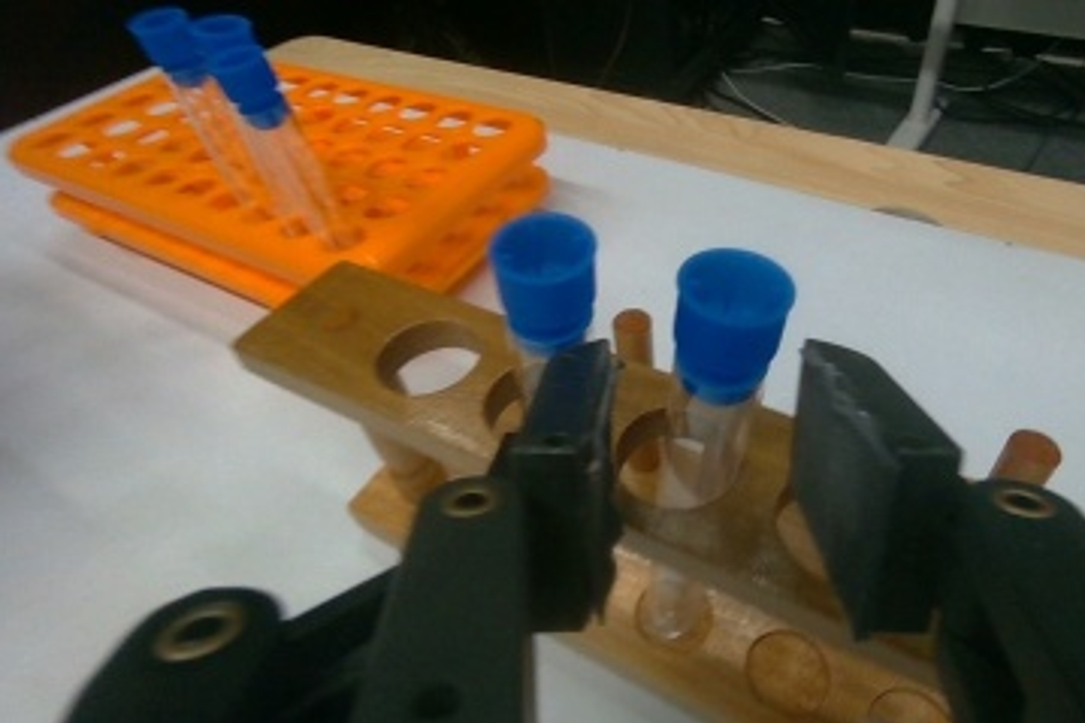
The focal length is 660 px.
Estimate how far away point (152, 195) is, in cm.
27.5
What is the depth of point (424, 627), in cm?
5.3
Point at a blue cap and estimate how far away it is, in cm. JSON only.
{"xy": [735, 288], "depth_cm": 9.1}
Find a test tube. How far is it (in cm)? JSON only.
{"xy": [291, 173], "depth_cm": 21.1}
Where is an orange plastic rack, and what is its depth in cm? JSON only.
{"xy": [433, 173], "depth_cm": 27.1}
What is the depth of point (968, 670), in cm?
6.5
